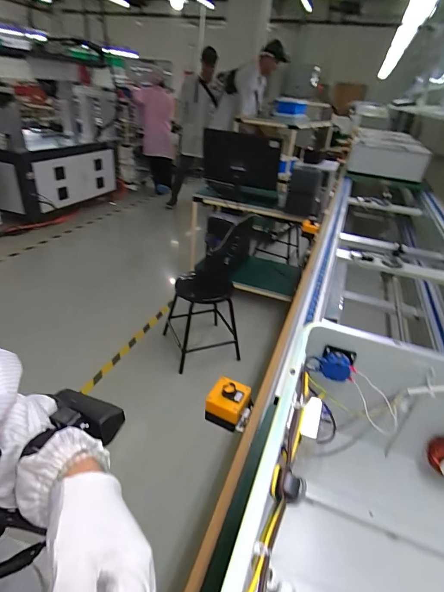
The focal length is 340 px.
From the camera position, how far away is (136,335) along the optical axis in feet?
6.922

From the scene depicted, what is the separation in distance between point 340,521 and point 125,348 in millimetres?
1669

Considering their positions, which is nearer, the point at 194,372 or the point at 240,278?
the point at 194,372

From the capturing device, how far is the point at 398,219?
242.8cm

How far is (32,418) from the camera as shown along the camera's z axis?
0.313 metres

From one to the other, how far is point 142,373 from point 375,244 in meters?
1.458

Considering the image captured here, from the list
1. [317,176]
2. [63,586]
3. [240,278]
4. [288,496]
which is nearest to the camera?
[63,586]

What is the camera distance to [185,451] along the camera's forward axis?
5.704ft

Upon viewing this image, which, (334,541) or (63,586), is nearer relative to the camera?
(63,586)

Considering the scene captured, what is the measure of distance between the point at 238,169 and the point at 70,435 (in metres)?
2.138

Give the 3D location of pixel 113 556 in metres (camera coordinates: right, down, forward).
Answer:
(-0.066, 0.158, 0.203)

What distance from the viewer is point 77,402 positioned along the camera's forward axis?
0.334 metres

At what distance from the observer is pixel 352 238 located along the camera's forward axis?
1.902 metres

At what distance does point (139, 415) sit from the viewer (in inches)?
71.24

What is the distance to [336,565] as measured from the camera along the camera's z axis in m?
0.434

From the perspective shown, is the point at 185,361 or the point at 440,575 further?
the point at 185,361

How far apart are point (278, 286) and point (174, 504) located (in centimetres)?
145.4

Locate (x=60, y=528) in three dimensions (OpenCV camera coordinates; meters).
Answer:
(-0.100, 0.145, 0.209)

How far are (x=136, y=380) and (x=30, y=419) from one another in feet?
5.340

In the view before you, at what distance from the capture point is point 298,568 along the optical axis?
426 mm

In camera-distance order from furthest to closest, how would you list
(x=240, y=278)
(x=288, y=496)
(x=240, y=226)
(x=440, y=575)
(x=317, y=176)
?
(x=240, y=278), (x=240, y=226), (x=317, y=176), (x=440, y=575), (x=288, y=496)

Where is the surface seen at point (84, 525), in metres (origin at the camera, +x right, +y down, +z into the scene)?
(-0.088, 0.146, 0.214)

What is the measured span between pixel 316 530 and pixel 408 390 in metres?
0.235
